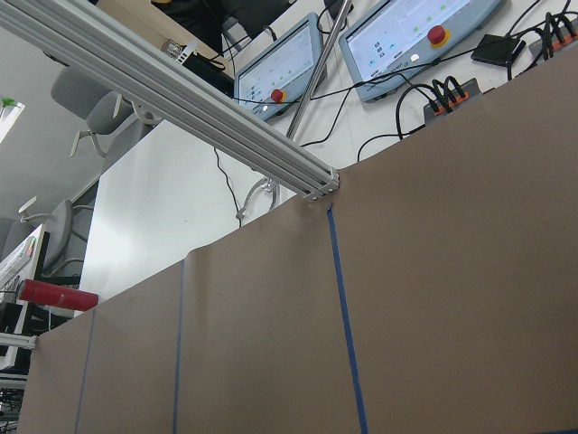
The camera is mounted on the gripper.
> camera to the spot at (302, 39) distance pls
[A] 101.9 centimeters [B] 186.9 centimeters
A
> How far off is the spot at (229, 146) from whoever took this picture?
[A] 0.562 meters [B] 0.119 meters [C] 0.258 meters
A
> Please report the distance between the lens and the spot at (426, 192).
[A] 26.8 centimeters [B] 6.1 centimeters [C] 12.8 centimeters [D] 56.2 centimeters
D
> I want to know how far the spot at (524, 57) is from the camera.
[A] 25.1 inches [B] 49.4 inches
A
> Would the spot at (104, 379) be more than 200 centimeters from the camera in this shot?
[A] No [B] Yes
A
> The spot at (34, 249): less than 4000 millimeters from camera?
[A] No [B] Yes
B
